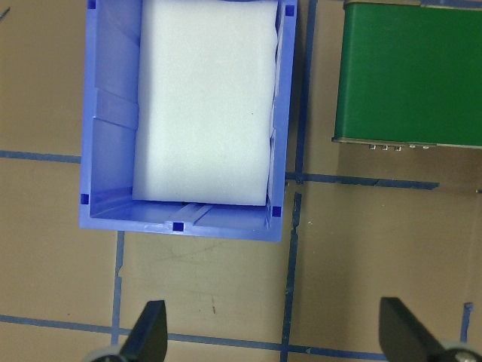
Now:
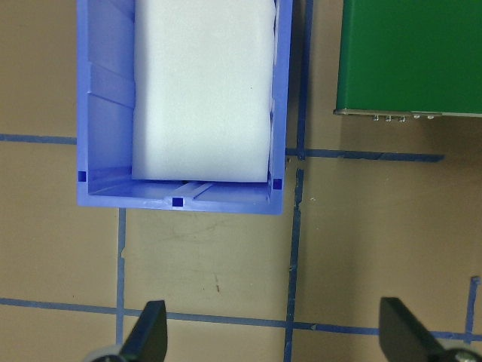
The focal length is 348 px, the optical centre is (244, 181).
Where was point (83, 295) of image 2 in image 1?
[78, 313]
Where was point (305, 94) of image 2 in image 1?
[304, 120]
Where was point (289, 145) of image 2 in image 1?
[288, 170]
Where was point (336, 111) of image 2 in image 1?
[334, 139]
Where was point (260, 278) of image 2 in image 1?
[257, 300]
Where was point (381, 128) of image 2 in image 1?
[378, 156]
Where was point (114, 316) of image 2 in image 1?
[109, 335]
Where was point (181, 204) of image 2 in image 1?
[181, 229]
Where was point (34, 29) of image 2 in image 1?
[40, 49]
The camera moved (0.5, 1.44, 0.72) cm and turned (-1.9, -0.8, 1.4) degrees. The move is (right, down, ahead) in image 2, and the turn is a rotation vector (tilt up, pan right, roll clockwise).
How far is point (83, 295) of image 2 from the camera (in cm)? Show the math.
Match in image 1: (78, 313)
Lens distortion: small
Corrected for the turn = (78, 313) rotated by (1.9, 0.8, -1.4) degrees = (89, 303)
Parallax in y = 303 − 295 = 8 px, too small to triangulate
Depth ≈ 50.2 cm
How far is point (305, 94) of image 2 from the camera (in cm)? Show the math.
Match in image 1: (304, 120)
Lens distortion: small
Corrected for the turn = (304, 120) rotated by (1.9, 0.8, -1.4) degrees = (308, 106)
Parallax in y = 106 − 94 = 12 px
Pixels from centre = 106 − 181 = -75 px
Depth = (focal length × move down − pixels from centre × move ahead) ÷ parallax = (348 × 1.44 − (-75) × 0.72) ÷ 12 = (501.12 − (-54)) ÷ 12 = 555.12 ÷ 12 = 46.3 cm
